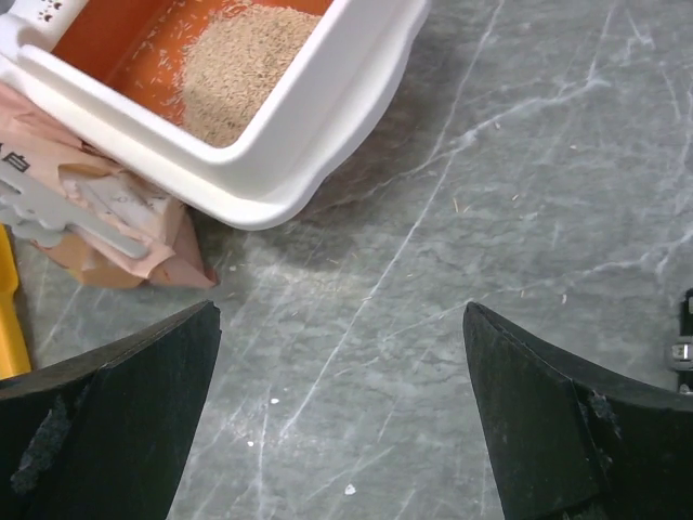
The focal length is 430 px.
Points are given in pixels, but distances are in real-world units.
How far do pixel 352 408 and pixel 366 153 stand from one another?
261 mm

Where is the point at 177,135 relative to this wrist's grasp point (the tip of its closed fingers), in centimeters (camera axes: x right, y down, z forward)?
(-12.0, -10.4, 14.9)

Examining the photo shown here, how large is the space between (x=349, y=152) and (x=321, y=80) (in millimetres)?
61

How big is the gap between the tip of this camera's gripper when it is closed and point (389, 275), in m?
0.277

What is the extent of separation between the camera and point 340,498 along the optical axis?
0.386 m

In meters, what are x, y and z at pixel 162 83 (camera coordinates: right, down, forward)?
(-0.231, -0.209, 0.508)

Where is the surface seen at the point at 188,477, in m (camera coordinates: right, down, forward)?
(-0.162, 0.214, 0.411)

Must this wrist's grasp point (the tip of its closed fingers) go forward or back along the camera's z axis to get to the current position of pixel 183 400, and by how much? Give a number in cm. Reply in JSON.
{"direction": "back", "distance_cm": 3.1}

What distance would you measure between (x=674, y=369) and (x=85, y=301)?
23.16 inches

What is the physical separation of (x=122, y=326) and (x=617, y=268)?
503 millimetres

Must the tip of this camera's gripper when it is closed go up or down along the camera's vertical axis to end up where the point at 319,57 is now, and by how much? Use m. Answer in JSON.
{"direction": "up", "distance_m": 0.160}

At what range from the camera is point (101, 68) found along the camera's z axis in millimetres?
501

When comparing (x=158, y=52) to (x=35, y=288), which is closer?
(x=35, y=288)

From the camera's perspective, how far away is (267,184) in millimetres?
329

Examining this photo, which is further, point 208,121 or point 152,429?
point 208,121

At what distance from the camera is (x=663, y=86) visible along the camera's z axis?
1.386 ft

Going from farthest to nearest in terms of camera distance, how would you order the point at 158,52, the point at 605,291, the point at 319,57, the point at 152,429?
the point at 158,52 > the point at 605,291 > the point at 319,57 > the point at 152,429

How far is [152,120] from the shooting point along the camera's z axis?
0.305 metres

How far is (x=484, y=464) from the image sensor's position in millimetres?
374

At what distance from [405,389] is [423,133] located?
10.28 inches

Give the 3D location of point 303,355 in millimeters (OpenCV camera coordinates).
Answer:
(-50, 97, 419)

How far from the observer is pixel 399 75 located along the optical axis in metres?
0.356

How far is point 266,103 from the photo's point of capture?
29.3 cm

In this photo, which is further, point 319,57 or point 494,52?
point 494,52

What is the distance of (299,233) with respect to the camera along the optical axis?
0.448 metres

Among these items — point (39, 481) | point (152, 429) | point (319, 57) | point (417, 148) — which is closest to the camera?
point (39, 481)

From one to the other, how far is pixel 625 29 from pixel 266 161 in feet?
1.340
